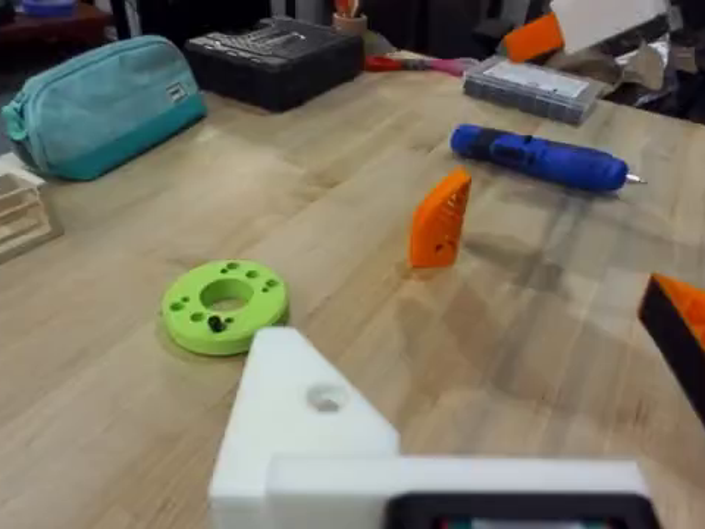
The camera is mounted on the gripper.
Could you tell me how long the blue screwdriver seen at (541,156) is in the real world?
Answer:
Approximately 9.3 inches.
